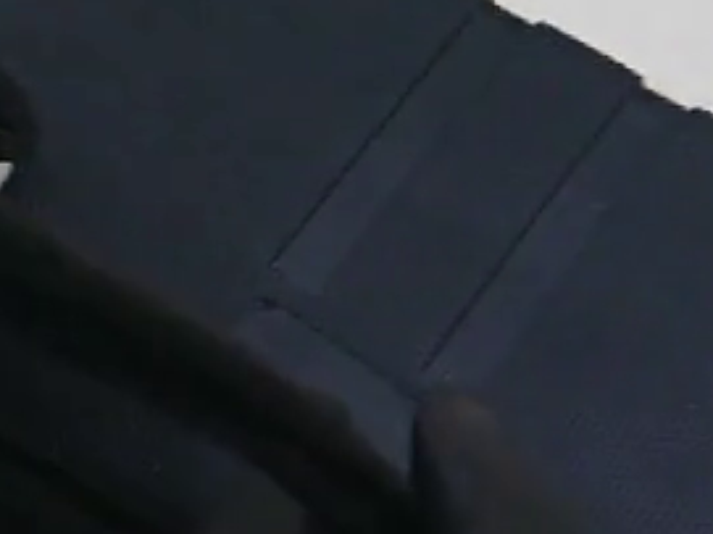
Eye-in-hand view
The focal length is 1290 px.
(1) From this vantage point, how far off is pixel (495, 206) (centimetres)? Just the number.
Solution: 25.7
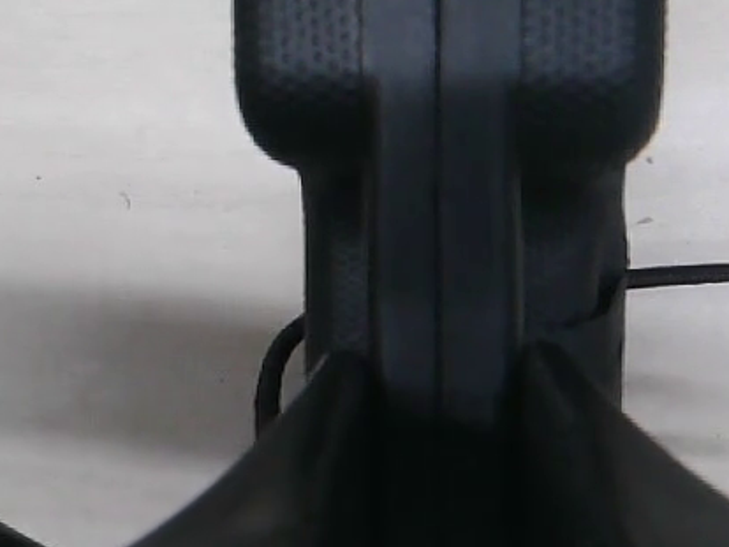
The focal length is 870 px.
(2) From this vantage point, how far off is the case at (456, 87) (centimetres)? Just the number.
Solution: 10.4
